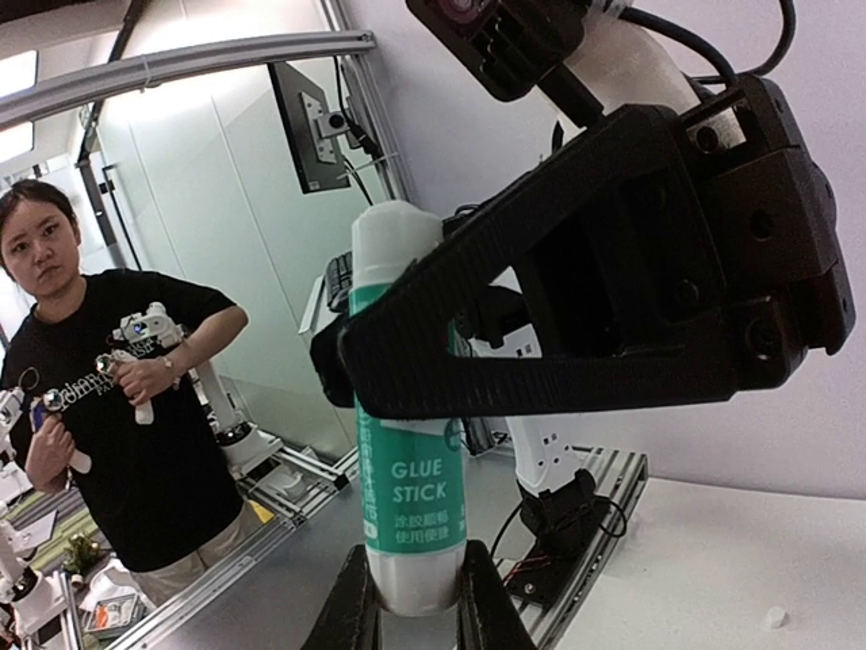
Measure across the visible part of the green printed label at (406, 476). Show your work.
Actual size ≈ 1.9 cm
Edges: (361, 479), (461, 473)
Apparent size = √((461 − 361)² + (479 − 473)²) = 100 px
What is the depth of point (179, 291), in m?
0.92
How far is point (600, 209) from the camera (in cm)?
9.2
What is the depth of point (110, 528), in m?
0.76
